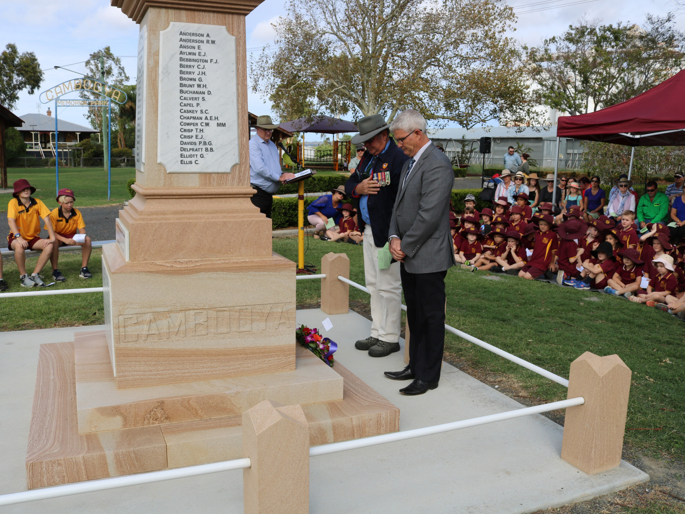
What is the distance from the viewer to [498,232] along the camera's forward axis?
9878 millimetres

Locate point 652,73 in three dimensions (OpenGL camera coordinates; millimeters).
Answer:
(13472, 7995, -25444)

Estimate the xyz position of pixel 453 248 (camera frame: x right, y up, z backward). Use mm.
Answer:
(778, 57, -4101)

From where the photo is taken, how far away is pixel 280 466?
2.26m

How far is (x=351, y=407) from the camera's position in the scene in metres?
3.65

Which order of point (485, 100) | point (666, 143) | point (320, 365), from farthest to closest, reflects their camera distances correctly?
point (485, 100) → point (666, 143) → point (320, 365)

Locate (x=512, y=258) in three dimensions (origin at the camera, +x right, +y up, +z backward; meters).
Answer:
(2.81, -0.03, -9.67)

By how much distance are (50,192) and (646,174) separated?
74.6 feet

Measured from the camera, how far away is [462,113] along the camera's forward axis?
21747 millimetres

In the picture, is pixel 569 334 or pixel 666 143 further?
pixel 666 143

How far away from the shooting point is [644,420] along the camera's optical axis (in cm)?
391

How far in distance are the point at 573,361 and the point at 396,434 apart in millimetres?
1185

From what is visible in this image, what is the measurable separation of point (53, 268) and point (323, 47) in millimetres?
17525

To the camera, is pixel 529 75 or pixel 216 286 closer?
pixel 216 286

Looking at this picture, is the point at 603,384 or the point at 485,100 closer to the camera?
the point at 603,384

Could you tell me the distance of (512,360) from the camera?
3.97 metres

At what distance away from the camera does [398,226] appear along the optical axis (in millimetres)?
4285

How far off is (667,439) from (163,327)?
3196 millimetres

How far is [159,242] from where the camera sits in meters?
3.56

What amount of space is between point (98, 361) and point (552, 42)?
96.0ft

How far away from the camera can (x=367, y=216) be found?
512 cm

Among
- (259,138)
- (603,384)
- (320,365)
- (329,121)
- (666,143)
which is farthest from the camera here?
(329,121)

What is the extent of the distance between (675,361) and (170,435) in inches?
170
